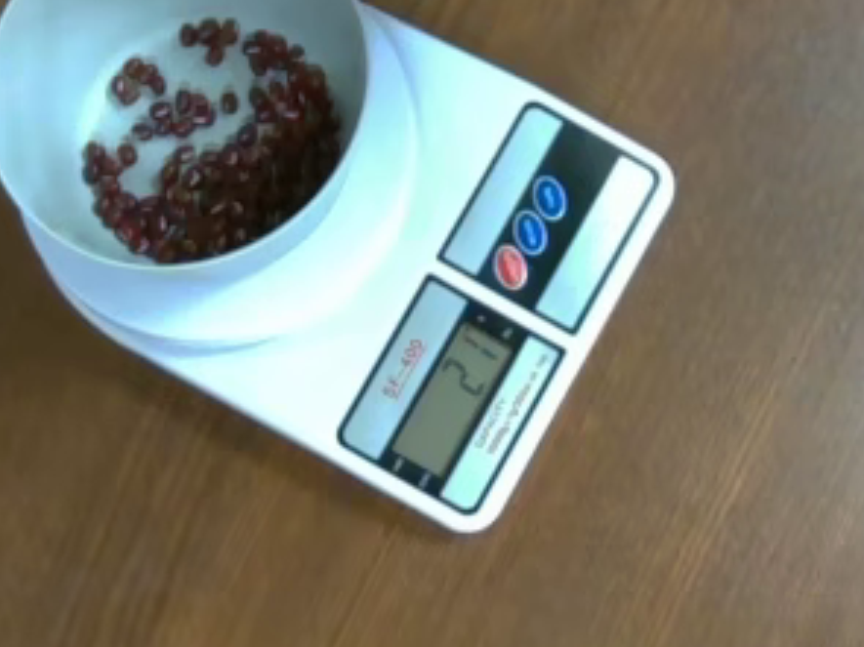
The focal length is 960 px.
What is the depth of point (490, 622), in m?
0.34
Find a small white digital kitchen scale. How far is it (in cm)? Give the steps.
Position in the image: (461, 270)
Edge pixels: (262, 424), (469, 57)
Apparent size = sqrt((469 - 262)**2 + (424 - 57)**2) = 421 px
True size ~ 15.3 cm
Distance = focal length * true size / apparent size = 960 * 15.3 / 421 = 34.9 cm
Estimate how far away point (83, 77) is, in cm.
32.3
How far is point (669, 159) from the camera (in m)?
0.36
